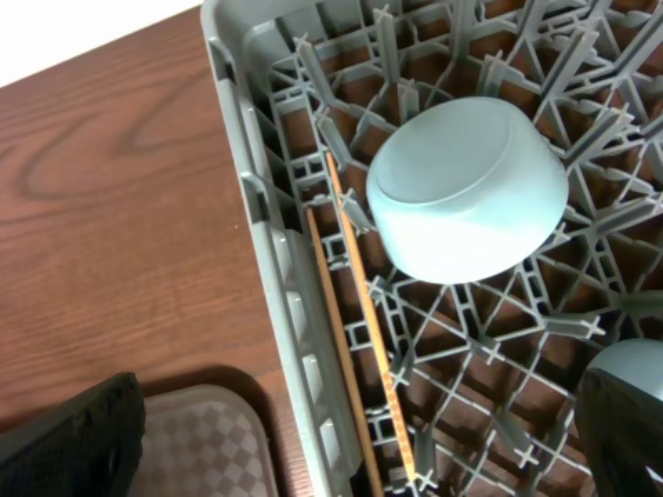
Point [152, 391] has a depth from the camera of 369 mm.
The camera's distance to point [267, 287] comes out to 258 mm.
Point [536, 22] lies at roughly 315 mm from the camera.
For point [322, 410] versus point [247, 100], closer to the camera is point [322, 410].
Between point [241, 246] and point [223, 50], the lens is nearest to point [223, 50].
Between point [267, 287] and point [322, 410], the distance is 78 mm.
